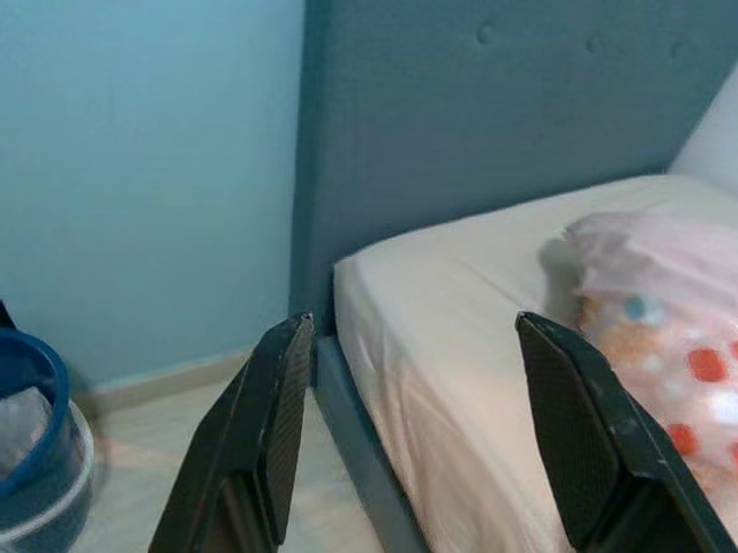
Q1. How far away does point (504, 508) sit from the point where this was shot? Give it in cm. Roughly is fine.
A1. about 44 centimetres

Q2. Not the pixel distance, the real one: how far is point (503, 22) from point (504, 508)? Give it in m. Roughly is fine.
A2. about 0.59 metres

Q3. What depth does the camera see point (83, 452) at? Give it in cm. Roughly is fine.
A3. about 74 centimetres

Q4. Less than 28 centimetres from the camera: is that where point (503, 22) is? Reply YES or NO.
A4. NO

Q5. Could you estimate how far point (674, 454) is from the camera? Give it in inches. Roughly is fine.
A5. about 3 inches

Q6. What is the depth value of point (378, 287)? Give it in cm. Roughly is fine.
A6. about 65 centimetres

